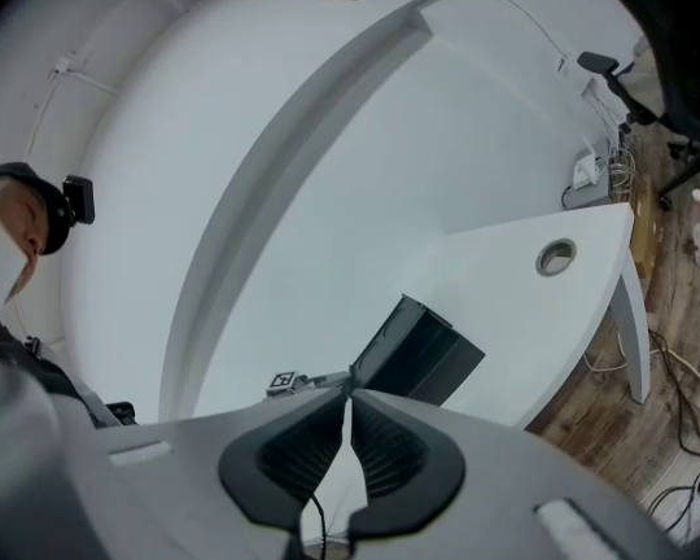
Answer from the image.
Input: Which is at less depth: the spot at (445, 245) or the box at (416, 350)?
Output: box at (416, 350)
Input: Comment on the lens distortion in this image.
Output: Strong wide-angle, fisheye-style curving.
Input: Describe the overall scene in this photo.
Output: A gripper with dark, ribbed fingers points toward a white table that holds a dark rectangular object, with a plain white wall behind it. A person wearing a dark cap with a black device attached is partly visible at the left edge. On the right there is a wood-look floor with cables, some electronic equipment and part of a black office chair.
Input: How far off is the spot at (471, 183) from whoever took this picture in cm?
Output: 67.5
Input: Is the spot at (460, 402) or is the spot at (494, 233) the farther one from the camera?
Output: spot at (494, 233)
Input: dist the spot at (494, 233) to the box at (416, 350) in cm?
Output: 31.1
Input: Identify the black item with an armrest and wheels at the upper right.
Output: It is an office chair, only partly in view.
